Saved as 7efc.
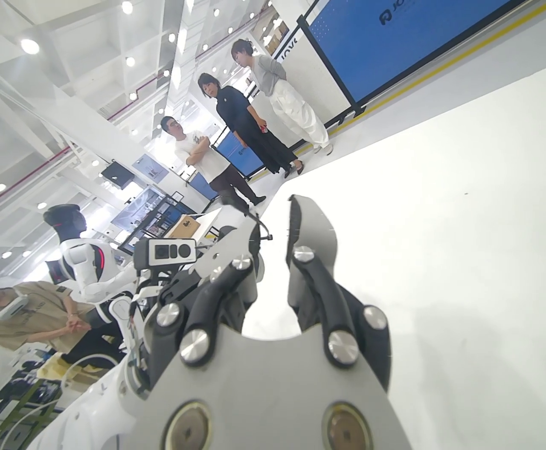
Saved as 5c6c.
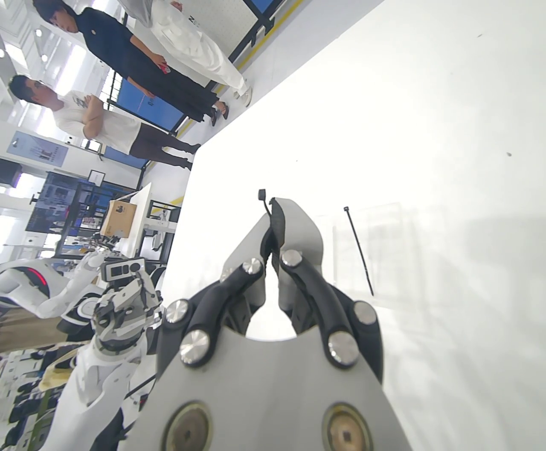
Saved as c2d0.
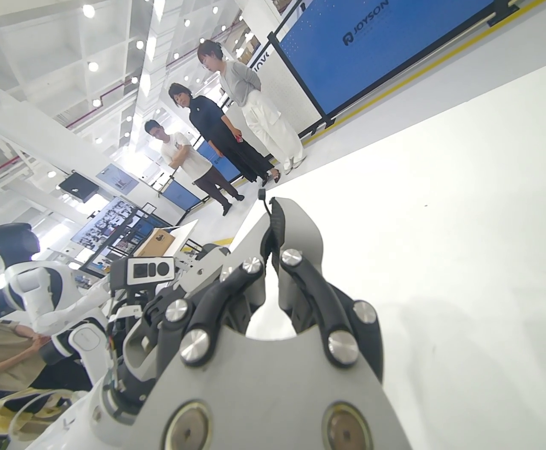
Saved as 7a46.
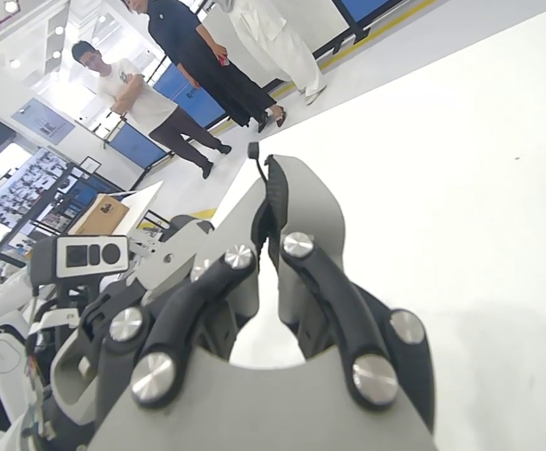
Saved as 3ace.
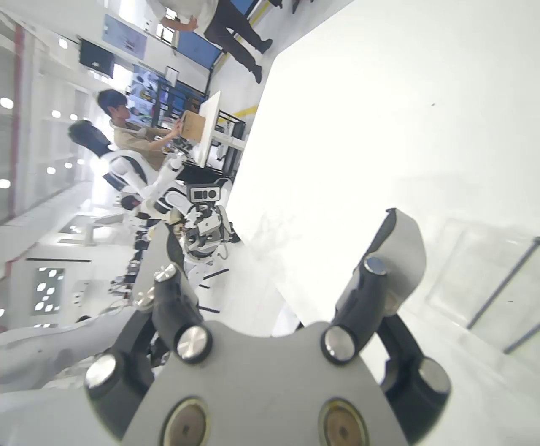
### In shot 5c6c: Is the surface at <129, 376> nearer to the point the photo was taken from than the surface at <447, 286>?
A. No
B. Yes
A

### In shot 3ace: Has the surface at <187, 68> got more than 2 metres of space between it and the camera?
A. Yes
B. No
A

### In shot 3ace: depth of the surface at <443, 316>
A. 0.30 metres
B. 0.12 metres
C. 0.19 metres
C

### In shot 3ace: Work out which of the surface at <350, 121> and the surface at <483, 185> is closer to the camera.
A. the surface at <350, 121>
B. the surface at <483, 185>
B

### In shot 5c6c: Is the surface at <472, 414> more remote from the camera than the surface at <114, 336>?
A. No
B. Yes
A

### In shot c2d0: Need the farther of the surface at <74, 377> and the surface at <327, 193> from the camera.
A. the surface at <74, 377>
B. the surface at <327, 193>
A

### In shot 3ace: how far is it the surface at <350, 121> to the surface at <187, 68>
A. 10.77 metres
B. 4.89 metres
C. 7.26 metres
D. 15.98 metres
B

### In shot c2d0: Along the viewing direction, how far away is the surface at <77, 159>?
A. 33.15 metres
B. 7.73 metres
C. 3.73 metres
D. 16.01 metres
C

